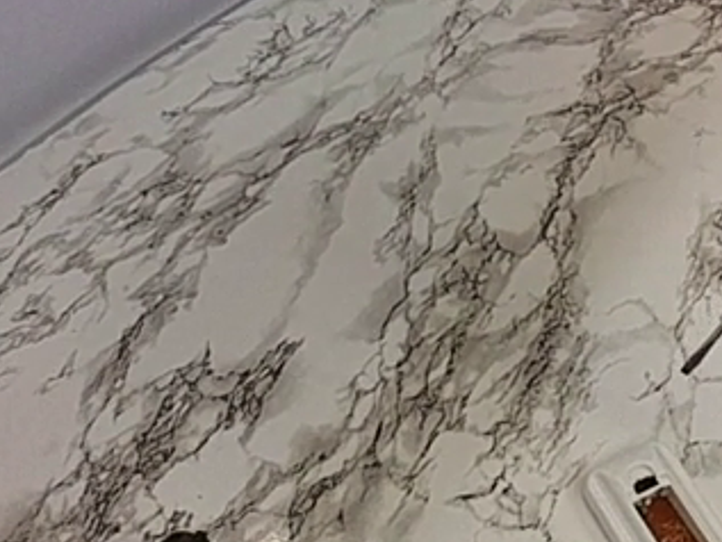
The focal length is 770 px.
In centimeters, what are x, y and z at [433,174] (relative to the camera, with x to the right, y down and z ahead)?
(5.0, -6.7, 52.8)

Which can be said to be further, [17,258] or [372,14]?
[372,14]

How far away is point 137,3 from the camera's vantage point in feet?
2.15

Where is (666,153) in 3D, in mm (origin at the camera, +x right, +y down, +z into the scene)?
(216, -82, 511)

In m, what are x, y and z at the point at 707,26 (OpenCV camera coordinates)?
(0.305, -0.217, 0.610)

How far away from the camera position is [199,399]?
0.43 meters

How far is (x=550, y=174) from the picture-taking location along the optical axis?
0.51 meters

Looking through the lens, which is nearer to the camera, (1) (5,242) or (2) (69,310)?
(2) (69,310)

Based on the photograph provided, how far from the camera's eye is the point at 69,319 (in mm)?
484

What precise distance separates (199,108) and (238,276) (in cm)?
18.8

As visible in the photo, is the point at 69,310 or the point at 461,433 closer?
the point at 461,433

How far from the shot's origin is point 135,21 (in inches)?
26.12

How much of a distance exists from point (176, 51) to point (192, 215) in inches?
8.68

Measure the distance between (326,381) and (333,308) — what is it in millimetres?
51

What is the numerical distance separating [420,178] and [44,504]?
32.0 centimetres

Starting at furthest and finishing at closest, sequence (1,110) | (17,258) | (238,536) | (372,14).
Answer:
(372,14), (1,110), (17,258), (238,536)

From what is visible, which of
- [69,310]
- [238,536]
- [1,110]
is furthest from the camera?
[1,110]

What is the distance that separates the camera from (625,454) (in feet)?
1.18

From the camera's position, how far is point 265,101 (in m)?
0.61

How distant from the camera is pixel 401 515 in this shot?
0.37 meters

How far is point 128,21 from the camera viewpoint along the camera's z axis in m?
0.66

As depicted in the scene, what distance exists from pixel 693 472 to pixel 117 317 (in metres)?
0.35

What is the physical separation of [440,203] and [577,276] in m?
0.11
